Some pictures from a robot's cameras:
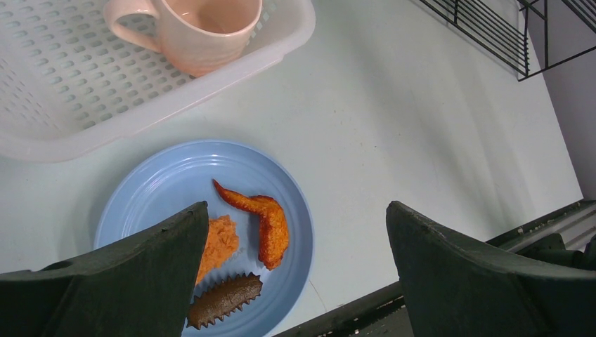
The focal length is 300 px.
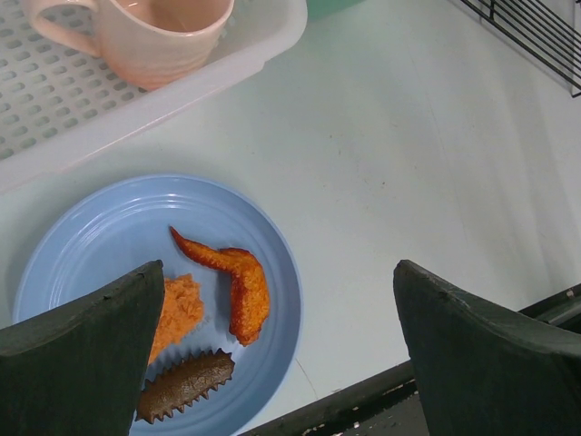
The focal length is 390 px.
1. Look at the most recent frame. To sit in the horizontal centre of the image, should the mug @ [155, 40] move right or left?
right
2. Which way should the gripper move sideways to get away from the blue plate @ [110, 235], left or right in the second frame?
right
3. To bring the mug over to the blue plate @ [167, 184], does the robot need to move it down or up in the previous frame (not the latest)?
down
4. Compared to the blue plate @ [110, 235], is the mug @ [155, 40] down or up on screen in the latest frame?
up
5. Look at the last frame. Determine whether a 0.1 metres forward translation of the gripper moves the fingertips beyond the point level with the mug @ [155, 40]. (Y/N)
N
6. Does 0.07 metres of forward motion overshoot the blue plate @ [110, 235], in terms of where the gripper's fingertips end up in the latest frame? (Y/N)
N
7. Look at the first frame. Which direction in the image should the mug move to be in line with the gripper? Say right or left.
right
